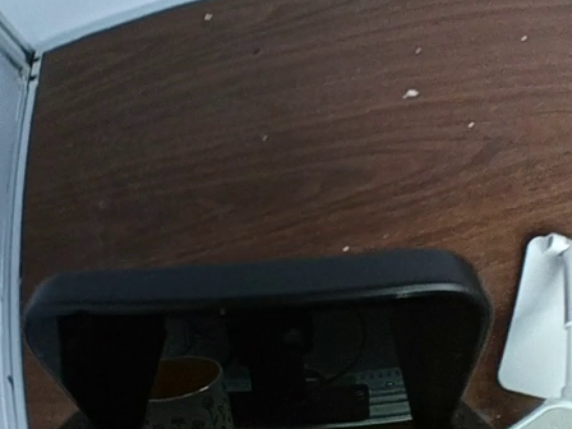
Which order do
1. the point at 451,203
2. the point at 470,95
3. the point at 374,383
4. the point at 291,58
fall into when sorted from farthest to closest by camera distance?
the point at 291,58
the point at 470,95
the point at 451,203
the point at 374,383

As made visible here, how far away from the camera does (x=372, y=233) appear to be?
0.30m

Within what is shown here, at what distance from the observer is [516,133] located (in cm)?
31.2

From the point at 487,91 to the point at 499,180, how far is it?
0.273ft

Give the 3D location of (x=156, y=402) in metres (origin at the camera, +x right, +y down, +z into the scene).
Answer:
(-0.022, 0.032, 0.066)

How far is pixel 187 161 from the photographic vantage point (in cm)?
34.1

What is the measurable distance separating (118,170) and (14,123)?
0.576 ft

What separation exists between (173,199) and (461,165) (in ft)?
0.74

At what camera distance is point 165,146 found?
349 mm

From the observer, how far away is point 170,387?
0.06 m

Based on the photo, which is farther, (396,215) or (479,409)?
(396,215)

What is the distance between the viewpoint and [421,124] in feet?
1.07

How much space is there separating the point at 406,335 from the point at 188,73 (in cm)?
36.5

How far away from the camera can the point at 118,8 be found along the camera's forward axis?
1.389ft

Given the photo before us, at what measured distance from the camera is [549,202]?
290 millimetres

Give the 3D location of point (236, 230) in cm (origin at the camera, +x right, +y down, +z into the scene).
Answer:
(-3.6, 1.2, 31.5)

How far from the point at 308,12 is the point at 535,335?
1.110 ft

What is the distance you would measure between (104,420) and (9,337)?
0.32 m

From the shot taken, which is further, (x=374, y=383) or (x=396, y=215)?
(x=396, y=215)

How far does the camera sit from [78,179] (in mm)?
350

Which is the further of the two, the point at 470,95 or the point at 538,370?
the point at 470,95

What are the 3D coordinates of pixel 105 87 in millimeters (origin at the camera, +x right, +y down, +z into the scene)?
(-177, -124, 383)

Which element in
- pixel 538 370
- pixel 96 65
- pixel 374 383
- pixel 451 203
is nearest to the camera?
pixel 374 383
